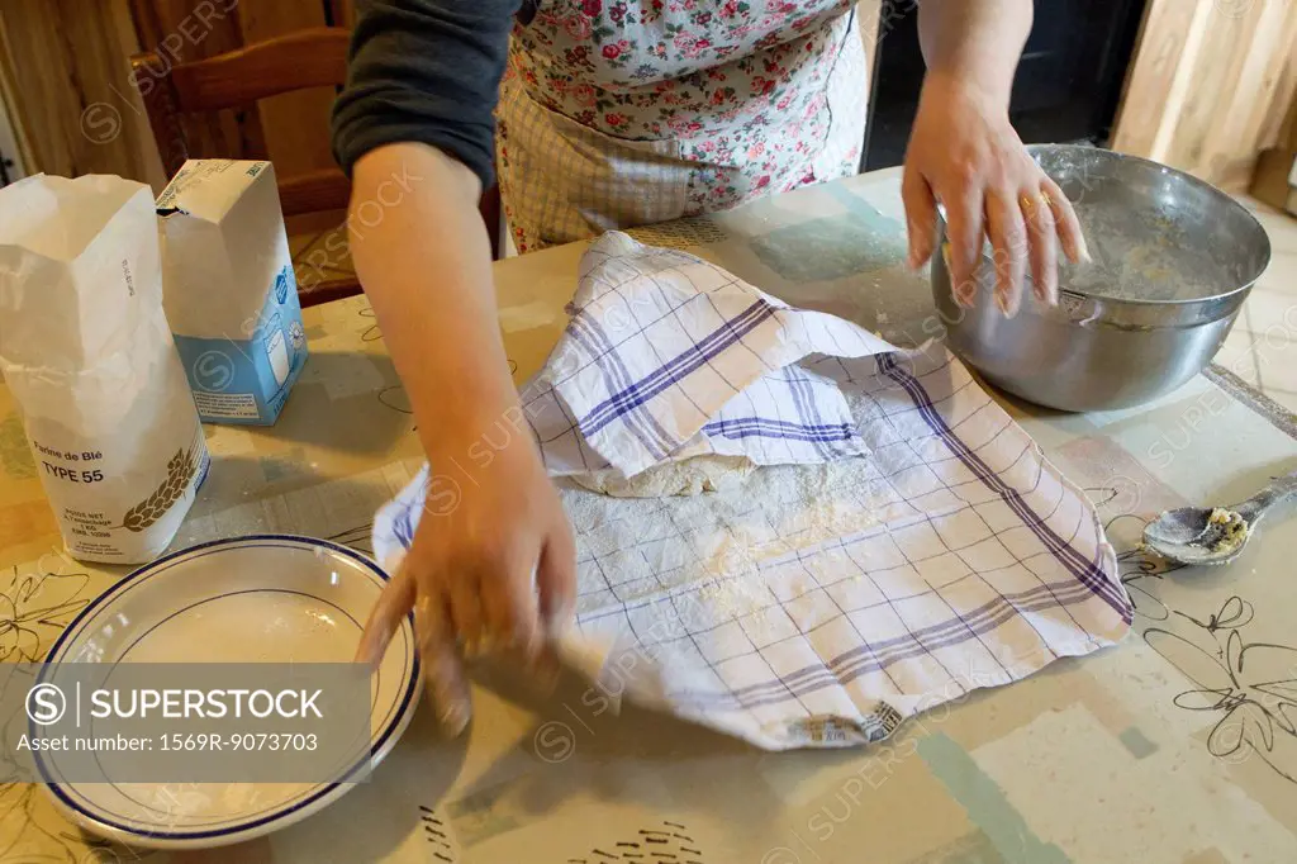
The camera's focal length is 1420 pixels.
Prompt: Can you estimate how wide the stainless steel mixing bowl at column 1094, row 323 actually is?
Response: Roughly 0.222 meters.

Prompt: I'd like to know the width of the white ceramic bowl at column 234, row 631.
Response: Roughly 0.230 meters.

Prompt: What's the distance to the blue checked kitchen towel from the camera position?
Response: Roughly 0.945 meters.

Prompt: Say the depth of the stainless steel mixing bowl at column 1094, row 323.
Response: Roughly 0.971 meters.

